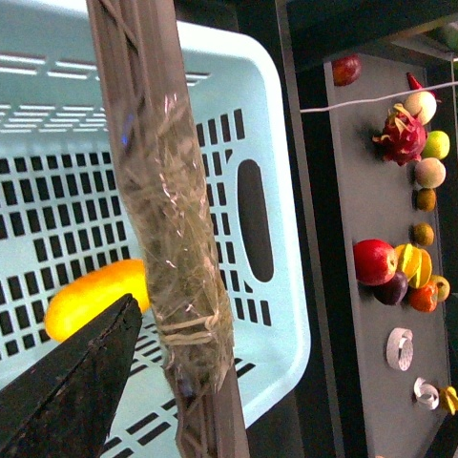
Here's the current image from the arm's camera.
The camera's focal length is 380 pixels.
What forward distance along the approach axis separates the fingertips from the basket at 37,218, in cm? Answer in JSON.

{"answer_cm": 23.1}

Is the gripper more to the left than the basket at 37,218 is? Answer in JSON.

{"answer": false}

